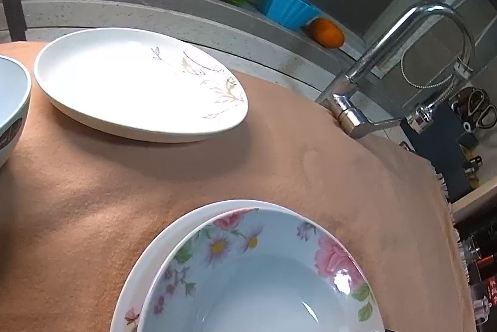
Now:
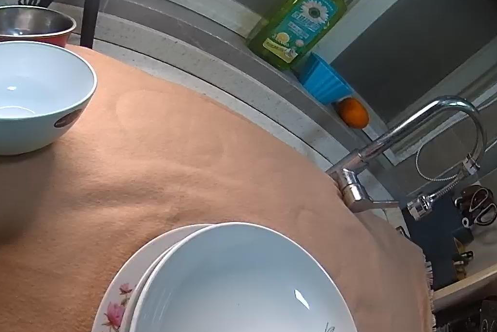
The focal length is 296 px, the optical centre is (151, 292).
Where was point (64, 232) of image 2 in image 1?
[48, 262]
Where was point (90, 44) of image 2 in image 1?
[23, 36]
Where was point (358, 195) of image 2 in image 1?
[356, 120]
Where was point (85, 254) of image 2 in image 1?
[78, 280]
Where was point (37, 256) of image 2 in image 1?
[26, 299]
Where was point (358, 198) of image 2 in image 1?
[357, 123]
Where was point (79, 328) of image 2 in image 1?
out of view
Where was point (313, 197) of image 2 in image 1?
[311, 134]
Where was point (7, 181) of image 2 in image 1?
out of view
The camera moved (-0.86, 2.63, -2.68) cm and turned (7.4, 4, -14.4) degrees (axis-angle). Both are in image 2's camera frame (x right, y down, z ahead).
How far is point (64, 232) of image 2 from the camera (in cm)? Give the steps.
In image 1: (48, 262)
Lens distortion: too large to triangulate
Depth by eye ≈ 18.1 cm
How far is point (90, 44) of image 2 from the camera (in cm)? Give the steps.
In image 1: (23, 36)
Lens distortion: too large to triangulate
Depth by eye ≈ 25.8 cm
